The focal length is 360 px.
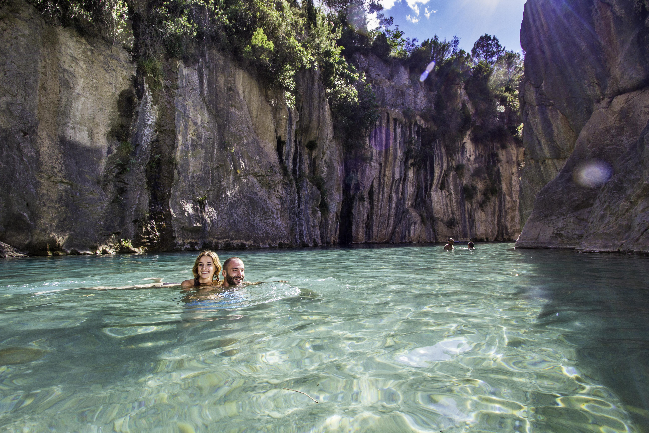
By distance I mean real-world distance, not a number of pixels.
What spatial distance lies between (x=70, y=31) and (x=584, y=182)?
1748cm

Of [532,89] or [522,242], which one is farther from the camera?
[532,89]

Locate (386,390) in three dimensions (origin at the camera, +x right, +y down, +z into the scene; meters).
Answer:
(0.29, 0.82, 1.71)

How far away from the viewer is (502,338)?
238 centimetres

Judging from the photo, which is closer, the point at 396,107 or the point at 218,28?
the point at 218,28

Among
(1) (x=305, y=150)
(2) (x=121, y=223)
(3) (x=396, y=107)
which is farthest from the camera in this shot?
(3) (x=396, y=107)

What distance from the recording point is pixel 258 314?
3078 millimetres

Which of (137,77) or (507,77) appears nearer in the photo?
(137,77)

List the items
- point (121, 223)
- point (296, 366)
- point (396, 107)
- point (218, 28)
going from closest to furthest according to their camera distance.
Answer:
point (296, 366) → point (121, 223) → point (218, 28) → point (396, 107)

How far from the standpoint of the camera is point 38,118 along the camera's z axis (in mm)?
10789

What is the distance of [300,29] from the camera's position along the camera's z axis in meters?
20.5

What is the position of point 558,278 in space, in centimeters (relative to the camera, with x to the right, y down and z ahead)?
(333, 89, 515)

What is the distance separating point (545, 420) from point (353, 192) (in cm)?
2645

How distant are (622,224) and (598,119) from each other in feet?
16.0

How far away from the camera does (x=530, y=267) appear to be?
21.9ft

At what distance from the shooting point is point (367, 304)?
347 centimetres

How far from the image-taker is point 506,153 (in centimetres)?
3516

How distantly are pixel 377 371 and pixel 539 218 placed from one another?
13603 millimetres

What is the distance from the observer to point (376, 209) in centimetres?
2869

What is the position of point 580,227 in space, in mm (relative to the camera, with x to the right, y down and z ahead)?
(8345, 365, 11805)

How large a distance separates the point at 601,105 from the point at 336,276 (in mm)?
12288

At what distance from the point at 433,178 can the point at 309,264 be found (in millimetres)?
25734

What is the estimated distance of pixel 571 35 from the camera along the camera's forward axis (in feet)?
46.9
